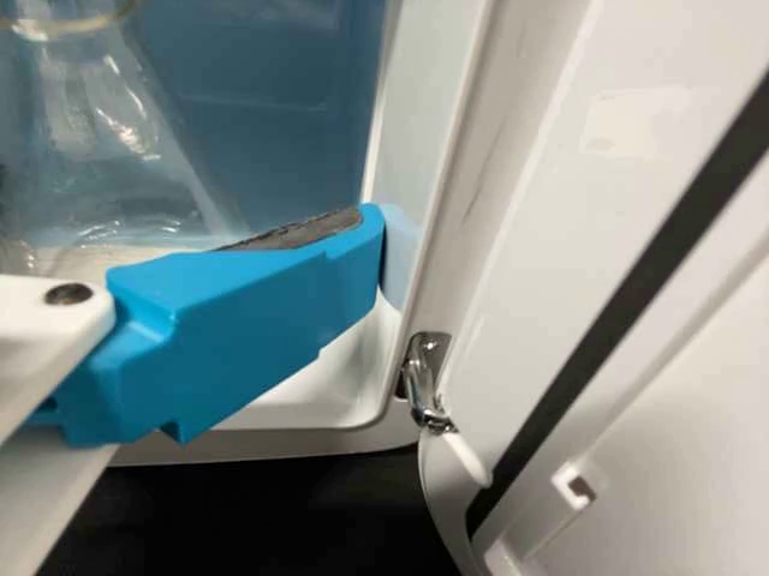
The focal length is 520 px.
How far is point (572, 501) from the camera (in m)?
0.11
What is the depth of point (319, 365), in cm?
19.3
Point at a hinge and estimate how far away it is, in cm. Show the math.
Pixel: (425, 353)
Edge pixels: (423, 333), (430, 431)
Apparent size = √((430 - 423)² + (431 - 333)²) = 98 px
Real size ≈ 2.8 cm
Depth = focal length × real size / apparent size = 520 × 2.8 / 98 = 14.9 cm
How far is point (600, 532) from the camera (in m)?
0.12
